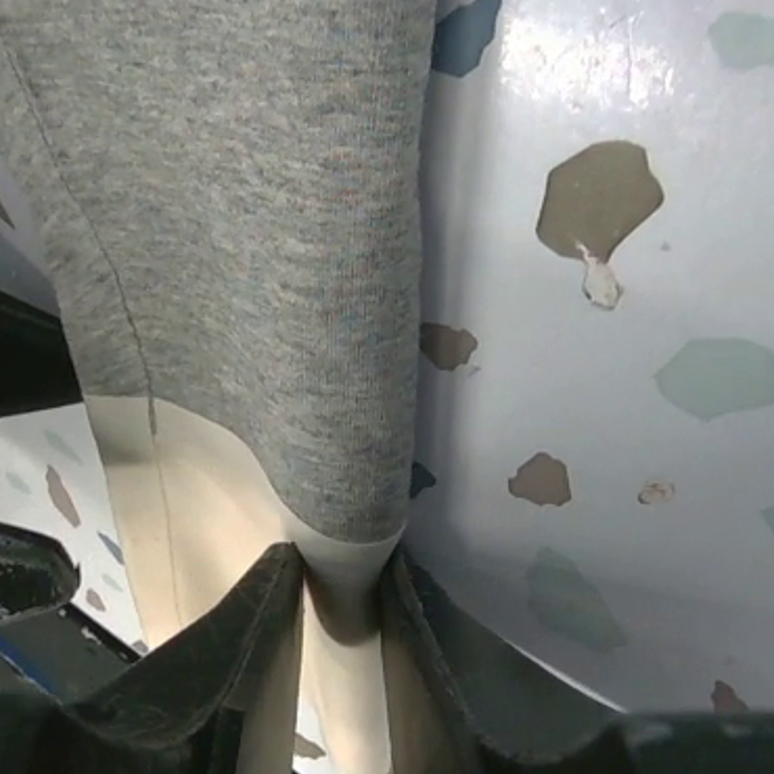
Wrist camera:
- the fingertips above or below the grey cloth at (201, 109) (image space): below
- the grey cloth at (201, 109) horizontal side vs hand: left
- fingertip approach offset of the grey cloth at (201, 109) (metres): 0.02
